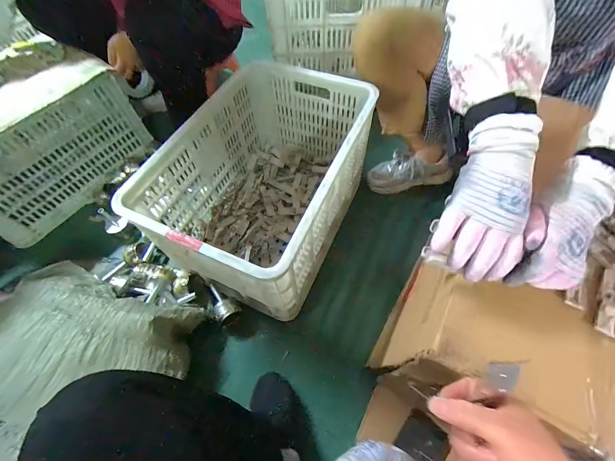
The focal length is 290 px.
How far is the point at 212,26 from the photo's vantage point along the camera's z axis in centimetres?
87.9

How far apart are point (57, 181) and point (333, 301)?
2.791ft

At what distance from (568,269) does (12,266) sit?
1.30 meters

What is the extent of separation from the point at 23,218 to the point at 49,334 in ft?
1.49

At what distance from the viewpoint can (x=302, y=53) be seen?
0.96m

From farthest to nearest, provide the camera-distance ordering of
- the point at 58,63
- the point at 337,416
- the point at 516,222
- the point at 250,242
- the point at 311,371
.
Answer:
the point at 58,63 → the point at 250,242 → the point at 311,371 → the point at 337,416 → the point at 516,222

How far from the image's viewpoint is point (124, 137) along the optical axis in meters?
0.91

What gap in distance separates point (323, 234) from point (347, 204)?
188 millimetres

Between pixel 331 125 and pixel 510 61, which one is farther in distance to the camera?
pixel 331 125

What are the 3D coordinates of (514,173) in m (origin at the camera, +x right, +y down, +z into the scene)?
(0.233, -0.064, 0.326)

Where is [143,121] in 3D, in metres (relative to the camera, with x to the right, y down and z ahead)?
(-0.548, -0.363, 0.962)

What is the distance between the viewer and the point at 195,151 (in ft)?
2.23

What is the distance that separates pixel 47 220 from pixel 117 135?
33.1 centimetres

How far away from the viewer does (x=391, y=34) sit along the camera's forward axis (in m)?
0.64

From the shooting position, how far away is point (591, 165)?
13.73 inches

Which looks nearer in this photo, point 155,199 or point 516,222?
point 516,222

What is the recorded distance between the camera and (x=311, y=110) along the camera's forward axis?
823mm

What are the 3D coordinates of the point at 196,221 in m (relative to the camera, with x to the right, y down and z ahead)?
(-0.300, -0.023, 0.780)

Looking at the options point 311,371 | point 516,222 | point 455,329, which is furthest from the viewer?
point 311,371

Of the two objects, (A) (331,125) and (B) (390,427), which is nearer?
(B) (390,427)

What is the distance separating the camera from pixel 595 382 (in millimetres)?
320

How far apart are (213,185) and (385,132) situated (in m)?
0.49

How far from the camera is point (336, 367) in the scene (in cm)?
65.7
